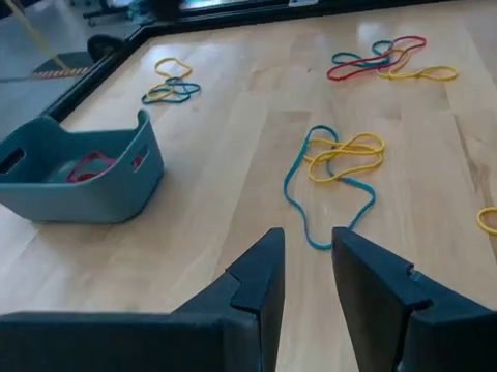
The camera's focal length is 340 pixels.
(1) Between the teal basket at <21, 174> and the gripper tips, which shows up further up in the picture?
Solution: the teal basket at <21, 174>
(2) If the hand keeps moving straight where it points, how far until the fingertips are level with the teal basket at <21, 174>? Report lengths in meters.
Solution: 0.221
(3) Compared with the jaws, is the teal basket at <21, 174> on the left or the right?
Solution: left
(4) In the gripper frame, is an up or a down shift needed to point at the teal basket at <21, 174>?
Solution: down
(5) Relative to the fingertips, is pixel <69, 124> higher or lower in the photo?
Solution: higher
